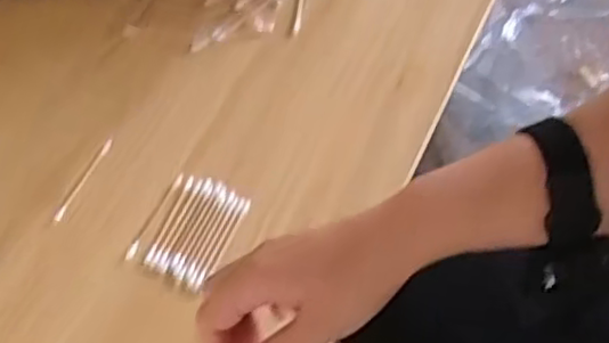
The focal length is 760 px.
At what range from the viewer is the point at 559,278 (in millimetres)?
397

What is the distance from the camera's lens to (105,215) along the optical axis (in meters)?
0.583

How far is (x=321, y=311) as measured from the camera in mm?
414

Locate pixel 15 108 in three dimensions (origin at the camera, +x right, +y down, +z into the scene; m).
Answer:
(-0.235, -0.053, 0.636)

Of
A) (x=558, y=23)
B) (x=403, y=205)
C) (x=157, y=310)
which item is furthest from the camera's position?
(x=558, y=23)

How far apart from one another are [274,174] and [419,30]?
179mm

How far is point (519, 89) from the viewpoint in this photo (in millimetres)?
1154

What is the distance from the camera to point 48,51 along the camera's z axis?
2.094 feet

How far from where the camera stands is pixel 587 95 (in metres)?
1.184

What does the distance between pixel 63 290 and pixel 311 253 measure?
222mm

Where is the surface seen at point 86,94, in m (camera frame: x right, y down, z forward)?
(-0.178, -0.065, 0.634)

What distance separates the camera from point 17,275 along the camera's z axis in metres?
0.558

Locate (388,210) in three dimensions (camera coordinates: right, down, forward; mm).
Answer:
(46, 21, 414)

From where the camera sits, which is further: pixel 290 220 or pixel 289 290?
pixel 290 220

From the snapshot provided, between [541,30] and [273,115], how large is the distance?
68.7 cm

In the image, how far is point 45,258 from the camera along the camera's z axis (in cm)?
56.3

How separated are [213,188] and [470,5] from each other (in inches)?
11.13

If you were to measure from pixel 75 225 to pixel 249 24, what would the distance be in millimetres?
216

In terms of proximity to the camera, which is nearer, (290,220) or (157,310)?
(157,310)

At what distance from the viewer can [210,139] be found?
621 millimetres

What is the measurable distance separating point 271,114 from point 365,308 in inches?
9.91

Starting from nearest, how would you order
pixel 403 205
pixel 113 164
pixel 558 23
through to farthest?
pixel 403 205 < pixel 113 164 < pixel 558 23

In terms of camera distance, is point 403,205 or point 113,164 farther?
point 113,164
